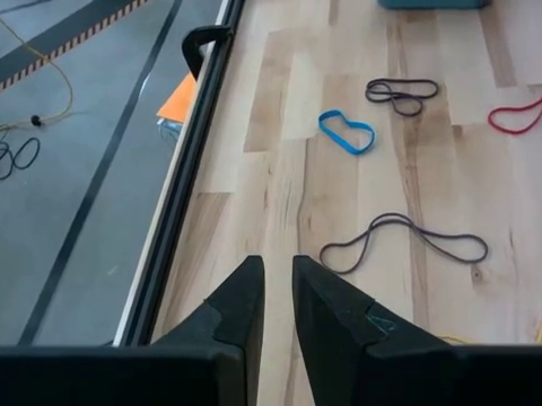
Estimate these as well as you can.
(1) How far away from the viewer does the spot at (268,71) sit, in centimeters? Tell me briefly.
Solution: The spot at (268,71) is at a depth of 49.1 centimeters.
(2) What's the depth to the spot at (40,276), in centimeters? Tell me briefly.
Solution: The distance between the lens and the spot at (40,276) is 152.2 centimeters.
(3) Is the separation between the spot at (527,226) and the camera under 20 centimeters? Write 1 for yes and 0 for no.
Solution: 0
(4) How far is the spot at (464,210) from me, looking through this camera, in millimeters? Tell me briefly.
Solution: Along the camera's viewing axis, the spot at (464,210) is 326 millimeters out.
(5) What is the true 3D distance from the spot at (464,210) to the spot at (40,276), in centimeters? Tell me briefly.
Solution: The spot at (464,210) and the spot at (40,276) sit about 170.9 centimeters from each other.
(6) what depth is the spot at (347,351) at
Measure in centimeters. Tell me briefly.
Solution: From the lens, the spot at (347,351) is about 6.5 centimeters away.
